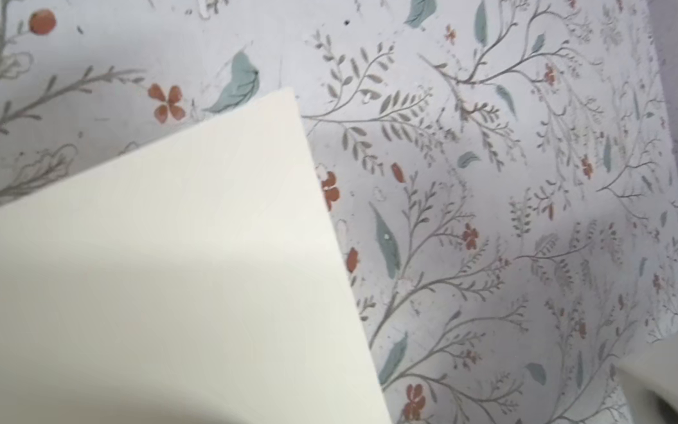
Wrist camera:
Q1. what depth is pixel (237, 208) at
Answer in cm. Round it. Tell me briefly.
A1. It's about 10 cm away.

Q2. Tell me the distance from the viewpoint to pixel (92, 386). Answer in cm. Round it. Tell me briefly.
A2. Somewhere near 7 cm.

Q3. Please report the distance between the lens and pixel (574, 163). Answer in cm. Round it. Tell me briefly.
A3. It's 36 cm away.

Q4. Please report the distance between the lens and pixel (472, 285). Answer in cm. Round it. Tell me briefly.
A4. The depth is 24 cm.

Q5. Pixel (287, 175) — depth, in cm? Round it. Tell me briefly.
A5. It's about 11 cm away.

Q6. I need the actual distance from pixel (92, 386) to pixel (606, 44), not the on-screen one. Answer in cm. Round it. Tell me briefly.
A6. Around 49 cm, point to point.

